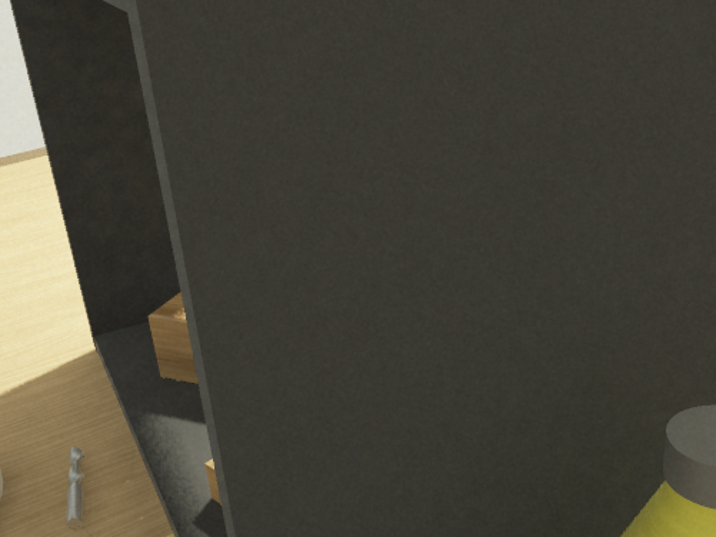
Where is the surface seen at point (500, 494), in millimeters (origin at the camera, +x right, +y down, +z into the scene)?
(48, 76, 309)

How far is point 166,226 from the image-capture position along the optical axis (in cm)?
63.8

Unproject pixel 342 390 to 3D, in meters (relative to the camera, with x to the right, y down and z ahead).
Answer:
(-0.005, 0.036, 0.268)

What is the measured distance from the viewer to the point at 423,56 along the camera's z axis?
0.796 ft

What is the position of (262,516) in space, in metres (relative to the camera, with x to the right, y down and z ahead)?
(-0.029, 0.074, 0.271)

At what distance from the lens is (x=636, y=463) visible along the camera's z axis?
0.331 meters

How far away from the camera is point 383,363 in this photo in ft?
0.887

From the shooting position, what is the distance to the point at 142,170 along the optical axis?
61.8cm

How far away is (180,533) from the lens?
17.28 inches

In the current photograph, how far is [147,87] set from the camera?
0.221m

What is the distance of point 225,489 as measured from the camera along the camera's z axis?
26.5 cm

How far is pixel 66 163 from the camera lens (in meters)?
0.596
